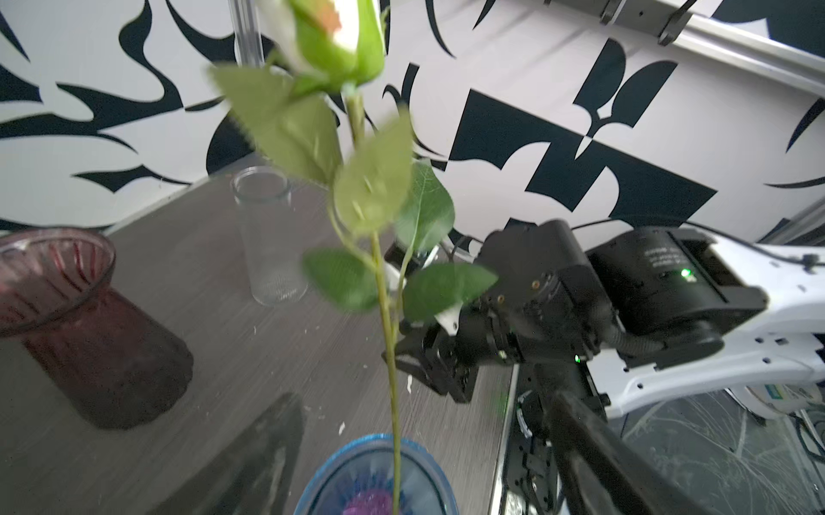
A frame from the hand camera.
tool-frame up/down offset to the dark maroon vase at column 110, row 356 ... down 12 centimetres
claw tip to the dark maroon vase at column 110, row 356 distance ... 35 centimetres
